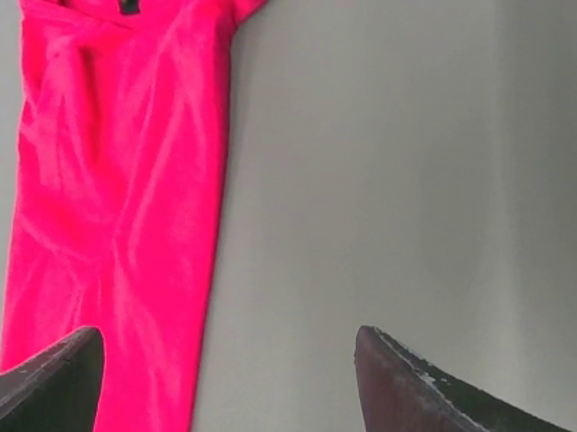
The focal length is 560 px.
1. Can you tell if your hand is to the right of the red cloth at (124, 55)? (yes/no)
Yes.
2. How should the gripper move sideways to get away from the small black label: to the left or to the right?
right
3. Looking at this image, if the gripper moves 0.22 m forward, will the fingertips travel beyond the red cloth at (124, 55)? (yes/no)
No.
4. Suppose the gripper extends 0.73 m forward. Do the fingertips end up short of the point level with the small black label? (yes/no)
No.
